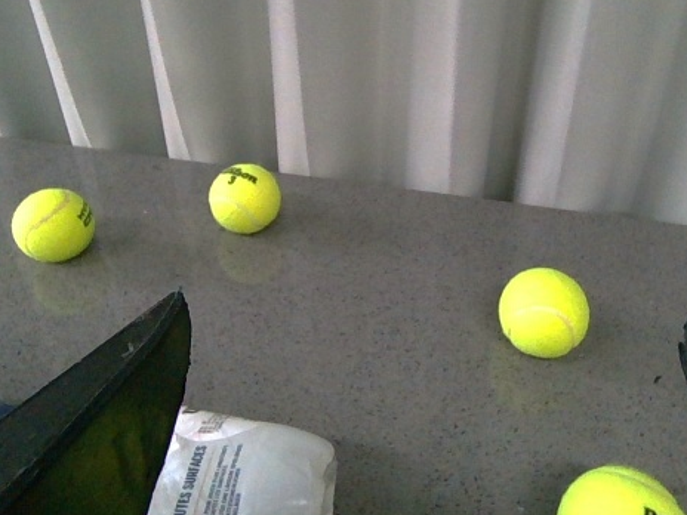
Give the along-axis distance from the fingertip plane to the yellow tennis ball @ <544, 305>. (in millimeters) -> It's 251 mm.
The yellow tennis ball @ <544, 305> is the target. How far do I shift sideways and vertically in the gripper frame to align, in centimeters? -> The gripper should go 11.2 cm to the right and 22.5 cm down.
